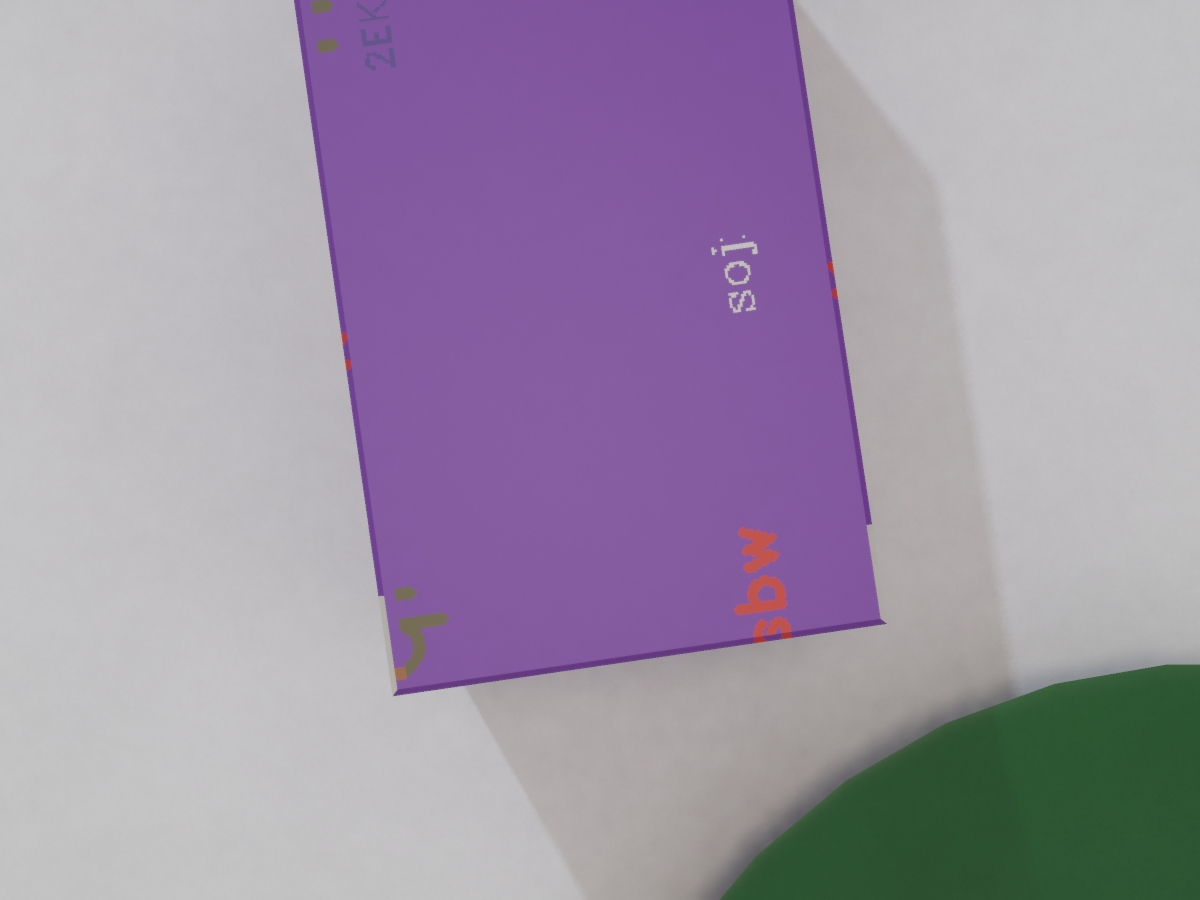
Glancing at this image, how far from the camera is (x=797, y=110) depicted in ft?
0.790

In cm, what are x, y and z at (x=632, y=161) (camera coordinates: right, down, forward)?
(0.4, -3.6, 24.1)

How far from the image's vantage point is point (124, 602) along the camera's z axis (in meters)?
0.319

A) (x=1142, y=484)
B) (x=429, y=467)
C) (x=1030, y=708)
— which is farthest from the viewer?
(x=1142, y=484)

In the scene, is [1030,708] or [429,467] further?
[1030,708]

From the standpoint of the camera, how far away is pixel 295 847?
31.8 centimetres

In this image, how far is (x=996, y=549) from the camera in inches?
12.57

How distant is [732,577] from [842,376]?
0.028m

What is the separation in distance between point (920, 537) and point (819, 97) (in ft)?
0.246

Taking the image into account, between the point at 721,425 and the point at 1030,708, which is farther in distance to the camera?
the point at 1030,708

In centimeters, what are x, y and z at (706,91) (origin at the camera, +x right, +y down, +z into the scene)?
(1.3, -4.5, 24.1)

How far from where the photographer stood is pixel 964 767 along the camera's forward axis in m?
0.299

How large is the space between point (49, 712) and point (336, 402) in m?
0.069

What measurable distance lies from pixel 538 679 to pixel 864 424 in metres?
0.068

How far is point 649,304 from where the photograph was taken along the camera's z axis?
24.0cm

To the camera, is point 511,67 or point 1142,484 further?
point 1142,484

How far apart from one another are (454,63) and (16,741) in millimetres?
146

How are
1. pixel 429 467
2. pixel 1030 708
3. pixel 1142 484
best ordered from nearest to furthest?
pixel 429 467, pixel 1030 708, pixel 1142 484

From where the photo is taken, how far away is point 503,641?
238mm

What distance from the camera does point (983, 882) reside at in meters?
0.307

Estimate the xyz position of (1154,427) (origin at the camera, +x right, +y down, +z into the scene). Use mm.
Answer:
(92, -4, 320)

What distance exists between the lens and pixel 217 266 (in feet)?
1.054
